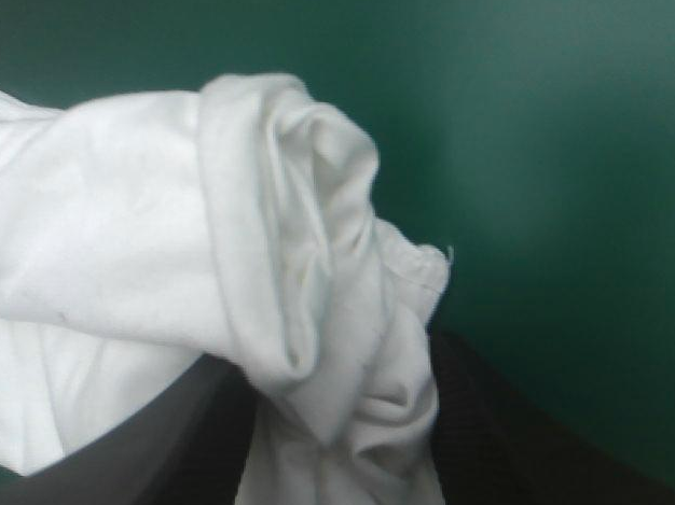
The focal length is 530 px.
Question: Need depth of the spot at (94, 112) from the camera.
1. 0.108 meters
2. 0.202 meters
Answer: 1. 0.108 meters

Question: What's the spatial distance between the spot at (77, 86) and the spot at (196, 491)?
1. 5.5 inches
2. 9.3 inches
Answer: 1. 5.5 inches

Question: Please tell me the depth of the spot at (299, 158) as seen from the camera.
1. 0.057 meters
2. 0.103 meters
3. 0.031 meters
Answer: 2. 0.103 meters

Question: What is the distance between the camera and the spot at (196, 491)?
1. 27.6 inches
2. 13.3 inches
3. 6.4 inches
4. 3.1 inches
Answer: 4. 3.1 inches

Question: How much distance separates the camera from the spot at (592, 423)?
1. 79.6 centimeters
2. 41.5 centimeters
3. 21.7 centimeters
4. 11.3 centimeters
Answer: 4. 11.3 centimeters

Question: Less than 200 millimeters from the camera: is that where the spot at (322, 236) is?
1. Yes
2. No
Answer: 1. Yes

